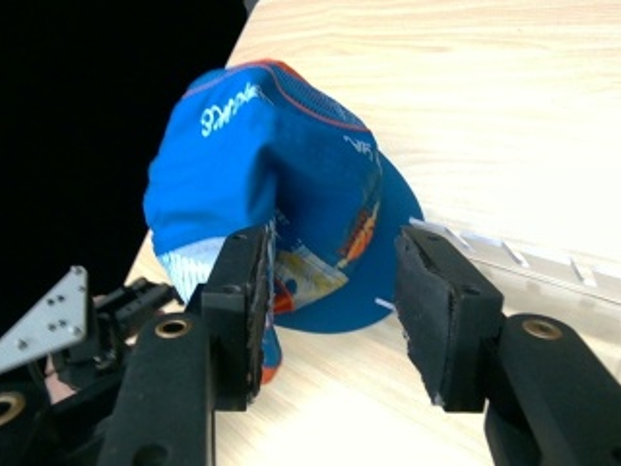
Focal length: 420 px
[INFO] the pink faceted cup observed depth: No pink faceted cup in this image
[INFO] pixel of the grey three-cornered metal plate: 37,325
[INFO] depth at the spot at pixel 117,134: 46 inches
